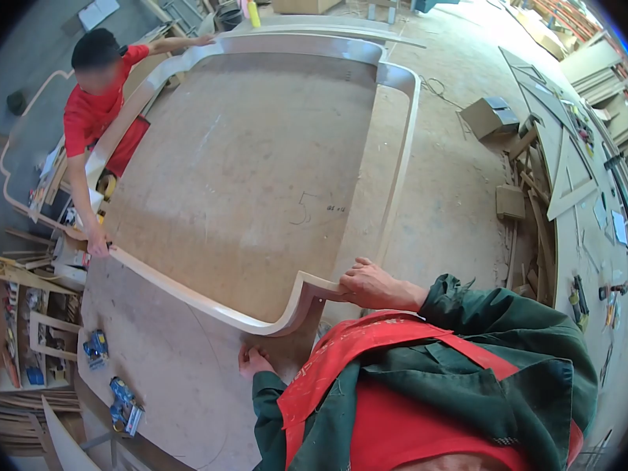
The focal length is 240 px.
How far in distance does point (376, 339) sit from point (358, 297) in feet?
0.506

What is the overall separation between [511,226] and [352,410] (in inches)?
76.46

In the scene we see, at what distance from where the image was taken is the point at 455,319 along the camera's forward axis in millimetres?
348

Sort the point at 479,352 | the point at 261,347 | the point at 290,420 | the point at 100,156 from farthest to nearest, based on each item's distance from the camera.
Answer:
the point at 100,156, the point at 261,347, the point at 290,420, the point at 479,352

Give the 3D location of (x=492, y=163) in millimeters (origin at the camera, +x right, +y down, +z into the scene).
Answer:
(1560, -650, 1620)

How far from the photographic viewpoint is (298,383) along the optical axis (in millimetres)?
347

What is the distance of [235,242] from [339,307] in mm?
782

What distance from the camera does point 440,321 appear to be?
36.2cm

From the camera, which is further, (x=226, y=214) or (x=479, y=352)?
(x=226, y=214)

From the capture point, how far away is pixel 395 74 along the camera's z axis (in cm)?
76.2

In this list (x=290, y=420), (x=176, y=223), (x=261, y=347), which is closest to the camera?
(x=290, y=420)

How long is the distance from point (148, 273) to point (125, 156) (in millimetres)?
796

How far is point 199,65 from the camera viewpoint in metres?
1.006

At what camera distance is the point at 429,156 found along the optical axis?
65.70 inches

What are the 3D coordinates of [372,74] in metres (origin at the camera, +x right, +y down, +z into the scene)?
(0.254, -0.706, 0.861)

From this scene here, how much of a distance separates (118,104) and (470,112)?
104.27 inches

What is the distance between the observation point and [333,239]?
677 millimetres

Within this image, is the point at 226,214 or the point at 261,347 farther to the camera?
the point at 226,214

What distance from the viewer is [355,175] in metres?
0.734

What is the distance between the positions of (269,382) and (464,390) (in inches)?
18.05

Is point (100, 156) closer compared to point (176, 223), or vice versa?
point (176, 223)

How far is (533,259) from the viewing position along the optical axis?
1286 millimetres

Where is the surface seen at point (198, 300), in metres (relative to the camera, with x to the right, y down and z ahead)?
(-0.284, 0.158, 0.531)
